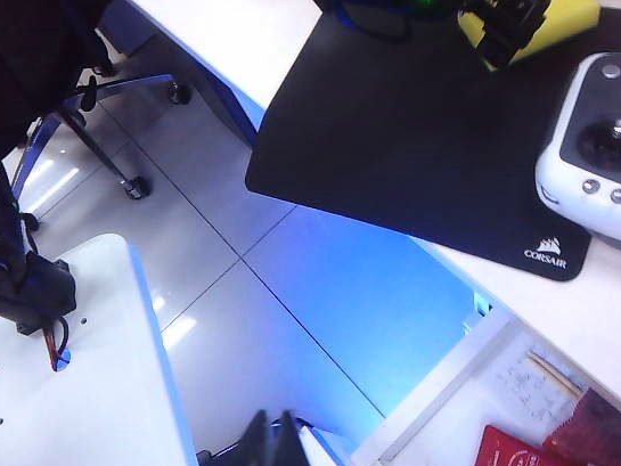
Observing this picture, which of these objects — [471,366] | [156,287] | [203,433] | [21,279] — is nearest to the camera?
[21,279]

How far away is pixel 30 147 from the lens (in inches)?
63.69

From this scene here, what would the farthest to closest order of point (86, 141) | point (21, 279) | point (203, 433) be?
point (86, 141) → point (203, 433) → point (21, 279)

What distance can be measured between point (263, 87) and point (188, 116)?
1.150m

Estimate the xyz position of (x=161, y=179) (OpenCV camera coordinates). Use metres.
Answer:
(-0.445, -0.160, 1.554)

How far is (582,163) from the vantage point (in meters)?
0.354

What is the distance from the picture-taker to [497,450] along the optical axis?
1.575ft

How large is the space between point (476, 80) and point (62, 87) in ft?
3.875

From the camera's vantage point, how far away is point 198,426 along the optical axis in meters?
1.189

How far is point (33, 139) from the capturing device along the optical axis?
1638mm

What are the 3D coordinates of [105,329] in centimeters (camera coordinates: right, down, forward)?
(-18.5, 8.7, 47.7)

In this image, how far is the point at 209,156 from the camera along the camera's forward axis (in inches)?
60.39

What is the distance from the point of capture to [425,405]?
1.528 feet

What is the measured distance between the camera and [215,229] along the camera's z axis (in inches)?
55.61

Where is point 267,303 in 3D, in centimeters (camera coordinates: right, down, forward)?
(-10.5, 17.2, 127.0)

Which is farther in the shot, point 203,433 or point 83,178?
point 83,178

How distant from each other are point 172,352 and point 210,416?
19.2 cm

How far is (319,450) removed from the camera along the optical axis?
40.2 cm

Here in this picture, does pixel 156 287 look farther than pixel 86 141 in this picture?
No

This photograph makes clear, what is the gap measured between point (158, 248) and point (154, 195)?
18.5 centimetres

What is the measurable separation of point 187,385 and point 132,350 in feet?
2.731

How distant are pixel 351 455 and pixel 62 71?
1218 millimetres
